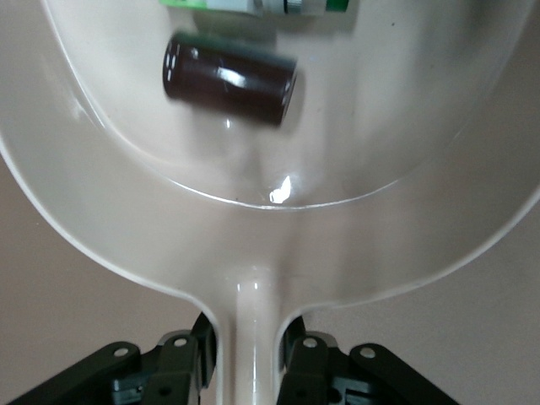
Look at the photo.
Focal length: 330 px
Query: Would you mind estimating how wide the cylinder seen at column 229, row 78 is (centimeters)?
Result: I'd put it at 3.1 centimeters.
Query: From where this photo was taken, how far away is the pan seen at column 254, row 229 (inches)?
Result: The camera is 7.0 inches from the pan seen at column 254, row 229.
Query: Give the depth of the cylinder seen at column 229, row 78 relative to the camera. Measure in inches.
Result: Maybe 6.1 inches.
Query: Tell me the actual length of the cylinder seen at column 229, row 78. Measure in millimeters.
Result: Probably 63 millimeters.
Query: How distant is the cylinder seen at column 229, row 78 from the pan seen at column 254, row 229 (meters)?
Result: I get 0.078 meters.
